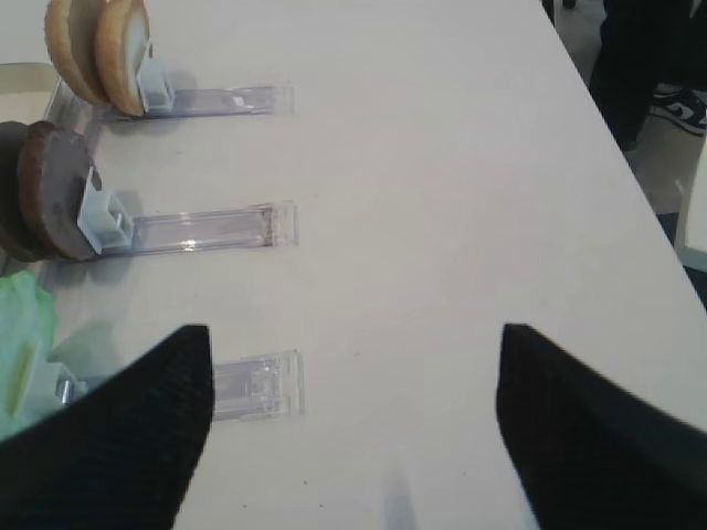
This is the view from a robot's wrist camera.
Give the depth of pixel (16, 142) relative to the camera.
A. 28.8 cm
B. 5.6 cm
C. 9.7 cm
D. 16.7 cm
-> A.
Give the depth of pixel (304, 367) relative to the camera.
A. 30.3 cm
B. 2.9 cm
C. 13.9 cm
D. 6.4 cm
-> A.
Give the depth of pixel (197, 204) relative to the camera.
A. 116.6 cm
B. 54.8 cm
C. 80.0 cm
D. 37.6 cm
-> D.
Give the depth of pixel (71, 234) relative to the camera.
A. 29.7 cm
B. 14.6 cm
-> A.
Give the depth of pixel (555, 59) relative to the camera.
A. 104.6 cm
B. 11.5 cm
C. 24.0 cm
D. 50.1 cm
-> D.
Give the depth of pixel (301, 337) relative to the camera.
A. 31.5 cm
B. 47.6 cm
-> A.
